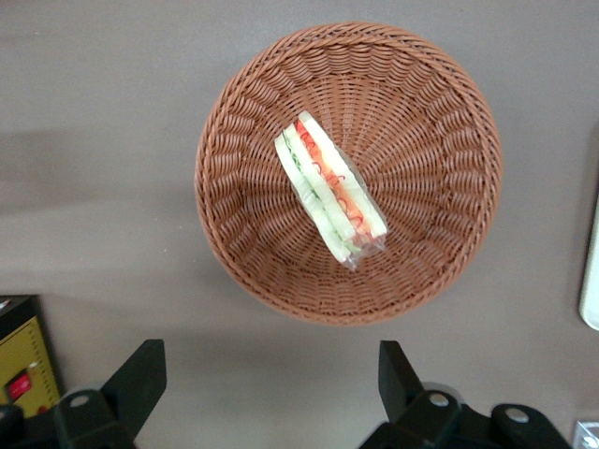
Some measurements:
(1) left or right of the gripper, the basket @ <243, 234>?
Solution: left
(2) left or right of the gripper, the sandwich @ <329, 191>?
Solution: right
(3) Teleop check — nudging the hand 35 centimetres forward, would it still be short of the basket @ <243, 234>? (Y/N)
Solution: N
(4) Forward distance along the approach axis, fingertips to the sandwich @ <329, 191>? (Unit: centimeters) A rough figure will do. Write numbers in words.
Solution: fifteen centimetres
